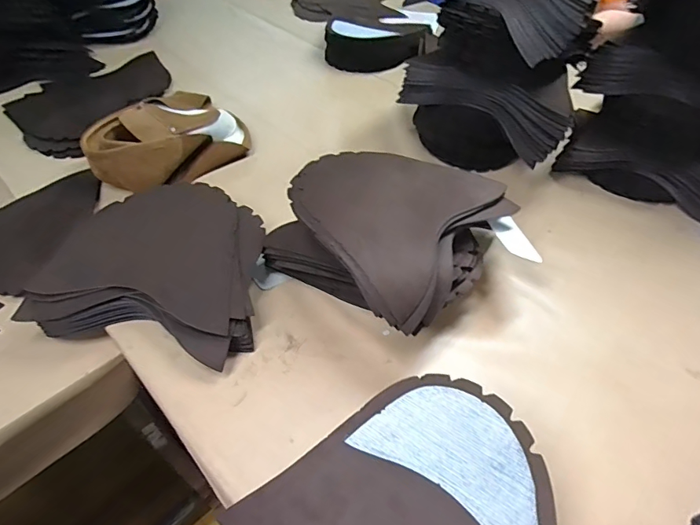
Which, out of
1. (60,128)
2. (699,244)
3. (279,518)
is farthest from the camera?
(60,128)

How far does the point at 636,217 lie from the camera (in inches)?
27.61

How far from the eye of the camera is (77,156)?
74.4 centimetres

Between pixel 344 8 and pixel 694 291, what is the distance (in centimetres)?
102.8

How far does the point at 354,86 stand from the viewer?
3.105 feet

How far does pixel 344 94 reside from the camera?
927mm

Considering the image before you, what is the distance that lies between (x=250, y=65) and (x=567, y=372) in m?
0.849

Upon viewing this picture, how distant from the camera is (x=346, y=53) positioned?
975 millimetres

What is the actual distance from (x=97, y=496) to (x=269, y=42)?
1150 millimetres

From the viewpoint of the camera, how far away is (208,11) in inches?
43.31

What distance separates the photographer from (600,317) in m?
0.583

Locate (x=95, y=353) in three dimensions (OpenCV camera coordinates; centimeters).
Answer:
(-31.5, 11.2, 55.3)

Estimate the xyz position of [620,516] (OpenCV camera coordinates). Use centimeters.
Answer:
(24.9, 23.5, 42.2)

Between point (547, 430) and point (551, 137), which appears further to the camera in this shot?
point (551, 137)

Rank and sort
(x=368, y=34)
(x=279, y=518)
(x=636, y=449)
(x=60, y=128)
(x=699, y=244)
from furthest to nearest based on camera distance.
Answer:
(x=368, y=34) > (x=60, y=128) > (x=699, y=244) > (x=636, y=449) > (x=279, y=518)

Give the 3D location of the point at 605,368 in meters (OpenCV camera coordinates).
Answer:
(0.299, 0.124, 0.536)

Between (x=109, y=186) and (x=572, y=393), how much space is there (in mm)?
712

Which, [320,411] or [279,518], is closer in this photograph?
[279,518]

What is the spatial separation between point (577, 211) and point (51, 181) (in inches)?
32.78

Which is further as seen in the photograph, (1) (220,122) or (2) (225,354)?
(1) (220,122)

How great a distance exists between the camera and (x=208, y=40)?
1051mm

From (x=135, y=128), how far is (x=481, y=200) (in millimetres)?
537

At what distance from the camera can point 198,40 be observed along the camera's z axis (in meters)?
1.042
